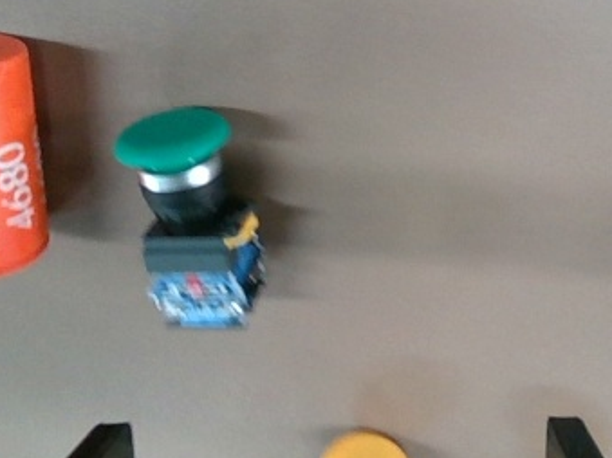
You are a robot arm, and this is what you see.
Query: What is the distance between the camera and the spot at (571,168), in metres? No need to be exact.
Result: It's 0.23 metres away.
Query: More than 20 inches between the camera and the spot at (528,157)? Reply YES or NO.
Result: NO
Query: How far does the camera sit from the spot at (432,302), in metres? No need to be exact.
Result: Depth: 0.27 metres.
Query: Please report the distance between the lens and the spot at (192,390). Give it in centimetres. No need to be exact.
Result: Approximately 33 centimetres.
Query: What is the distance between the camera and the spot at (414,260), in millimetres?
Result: Roughly 268 millimetres from the viewpoint.
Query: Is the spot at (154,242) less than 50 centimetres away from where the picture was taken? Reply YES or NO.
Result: YES
